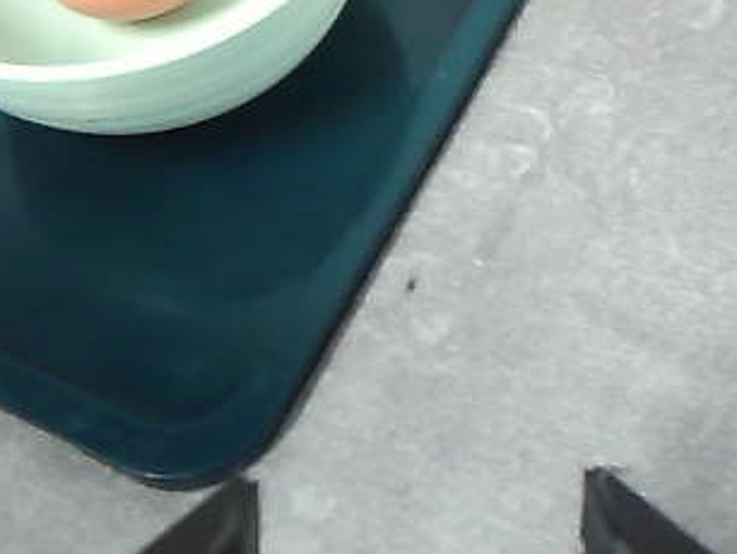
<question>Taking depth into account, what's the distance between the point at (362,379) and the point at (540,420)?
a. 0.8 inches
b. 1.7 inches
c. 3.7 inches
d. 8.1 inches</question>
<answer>b. 1.7 inches</answer>
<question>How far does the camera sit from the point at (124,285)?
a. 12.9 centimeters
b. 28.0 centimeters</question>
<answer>b. 28.0 centimeters</answer>
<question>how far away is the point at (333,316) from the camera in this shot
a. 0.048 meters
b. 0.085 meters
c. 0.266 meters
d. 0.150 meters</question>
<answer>c. 0.266 meters</answer>
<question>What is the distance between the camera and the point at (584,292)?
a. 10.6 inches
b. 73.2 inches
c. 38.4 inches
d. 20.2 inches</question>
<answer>a. 10.6 inches</answer>
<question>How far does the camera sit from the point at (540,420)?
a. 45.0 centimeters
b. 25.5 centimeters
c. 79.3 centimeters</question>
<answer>b. 25.5 centimeters</answer>
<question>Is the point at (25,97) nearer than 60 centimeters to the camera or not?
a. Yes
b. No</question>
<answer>a. Yes</answer>
